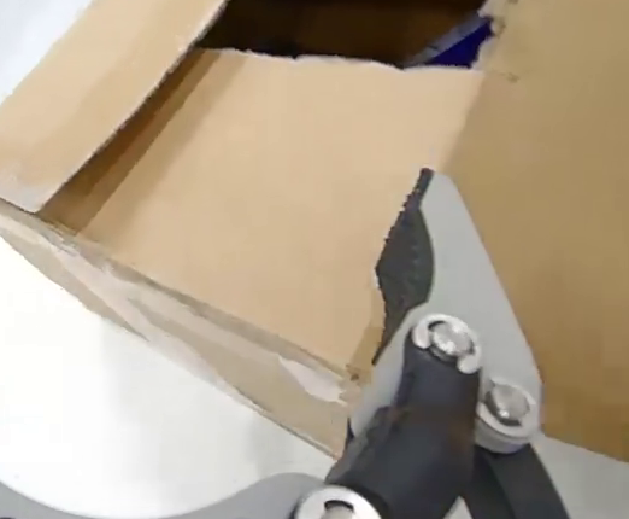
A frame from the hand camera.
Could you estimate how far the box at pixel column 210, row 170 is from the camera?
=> 22.6 cm.
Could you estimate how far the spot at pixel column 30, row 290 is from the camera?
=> 41.9 cm.
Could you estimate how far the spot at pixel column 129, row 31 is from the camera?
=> 27.1 cm.
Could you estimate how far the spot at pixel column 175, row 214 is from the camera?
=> 22.0 cm.
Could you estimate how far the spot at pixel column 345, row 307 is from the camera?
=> 18.4 cm.
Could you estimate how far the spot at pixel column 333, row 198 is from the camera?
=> 20.4 cm.
